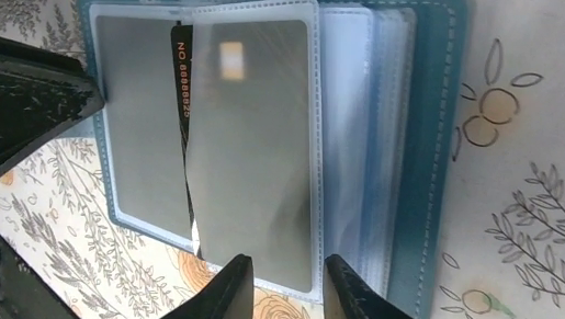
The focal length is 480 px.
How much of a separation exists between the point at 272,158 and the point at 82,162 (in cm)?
13.3

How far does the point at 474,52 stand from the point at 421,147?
0.095 ft

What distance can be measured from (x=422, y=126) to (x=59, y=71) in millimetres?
140

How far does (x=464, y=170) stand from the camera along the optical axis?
5.23 inches

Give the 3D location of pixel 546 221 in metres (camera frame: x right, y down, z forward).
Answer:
(0.070, 0.017, 0.123)

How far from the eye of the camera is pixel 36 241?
0.973 ft

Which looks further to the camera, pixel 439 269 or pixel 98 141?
pixel 98 141

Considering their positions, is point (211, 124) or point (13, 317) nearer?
point (211, 124)

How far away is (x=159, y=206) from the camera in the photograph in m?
0.204

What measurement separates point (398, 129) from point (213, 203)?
0.075 metres

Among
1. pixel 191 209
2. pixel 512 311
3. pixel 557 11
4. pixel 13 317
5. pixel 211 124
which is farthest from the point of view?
pixel 13 317

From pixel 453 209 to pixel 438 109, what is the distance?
3.0cm

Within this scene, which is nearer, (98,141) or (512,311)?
(512,311)

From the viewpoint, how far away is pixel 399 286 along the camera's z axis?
0.495 ft

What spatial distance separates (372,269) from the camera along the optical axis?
0.150 m

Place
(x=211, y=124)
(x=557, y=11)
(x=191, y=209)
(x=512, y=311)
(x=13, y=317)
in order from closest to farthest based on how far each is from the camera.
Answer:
(x=557, y=11) < (x=512, y=311) < (x=211, y=124) < (x=191, y=209) < (x=13, y=317)

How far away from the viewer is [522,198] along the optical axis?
4.94 inches

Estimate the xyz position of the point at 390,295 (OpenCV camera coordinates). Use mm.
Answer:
(36, 45, 154)

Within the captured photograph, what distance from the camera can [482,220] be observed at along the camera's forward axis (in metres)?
0.133

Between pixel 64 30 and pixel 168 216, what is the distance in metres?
0.100

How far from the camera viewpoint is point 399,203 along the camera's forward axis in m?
0.145

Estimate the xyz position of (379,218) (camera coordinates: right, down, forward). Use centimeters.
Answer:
(3.0, 1.8, 14.5)

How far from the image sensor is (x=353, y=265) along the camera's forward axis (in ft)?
0.492
